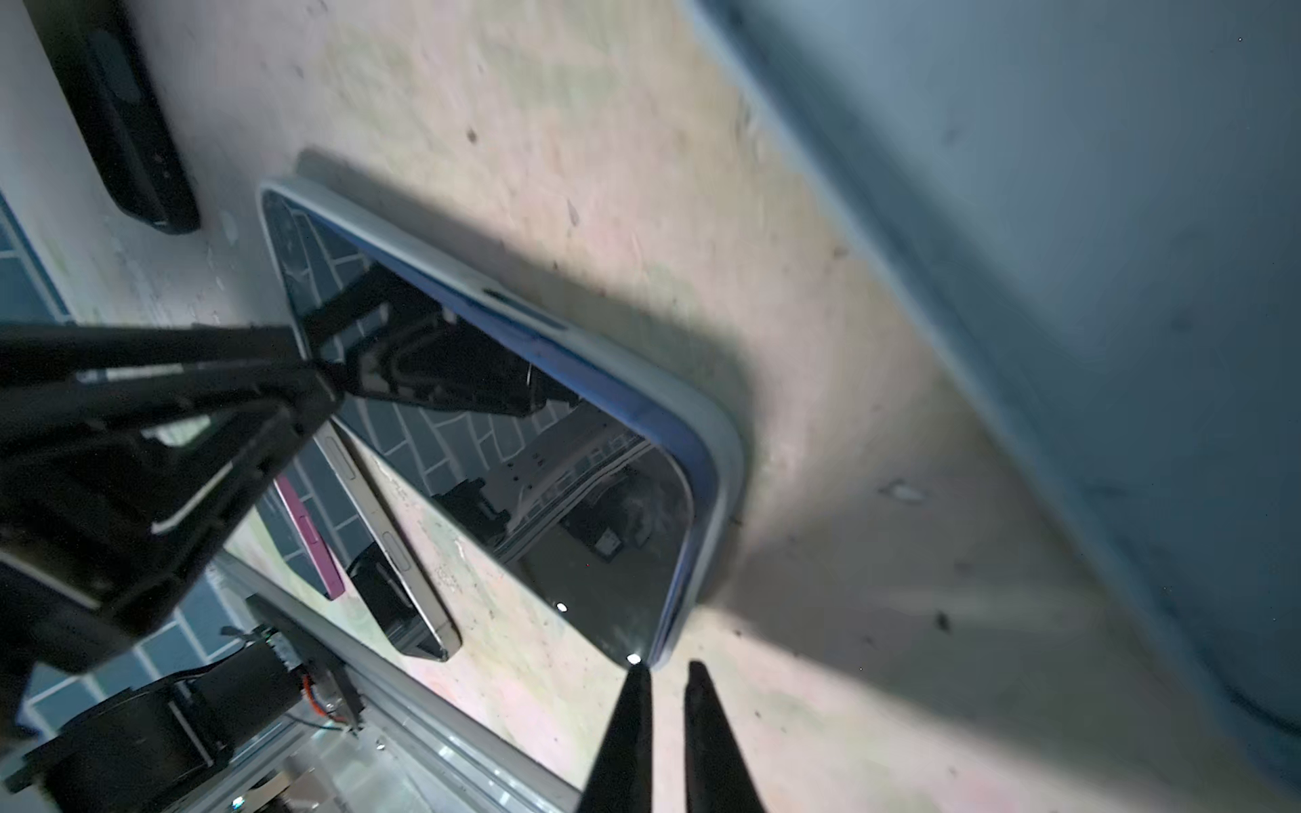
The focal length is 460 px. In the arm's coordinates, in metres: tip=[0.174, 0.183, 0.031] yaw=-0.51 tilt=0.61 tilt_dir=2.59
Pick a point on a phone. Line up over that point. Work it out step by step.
Phone: pixel (580, 461)
Going straight down, the gripper lands at: (689, 640)
Gap right in the image ≈ -0.027 m
Gap up in the image ≈ 0.036 m
Image right, in the arm's axes = (cos(yaw), sin(yaw)) = (cos(-0.51), sin(-0.51)) = (0.873, -0.488)
Image up, in the arm's axes = (-sin(yaw), cos(yaw)) = (0.488, 0.873)
Move = gap right × image right + gap up × image up = -0.027 × (0.873, -0.488) + 0.036 × (0.488, 0.873) = (-0.006, 0.045) m
Goal = tip + move = (0.174, 0.183) + (-0.006, 0.045) = (0.168, 0.228) m
Length of the move = √((-0.006)² + 0.045²) = 0.045 m
Lined up before the move (within 0.02 m)? 0.045 ≥ 0.02, so no
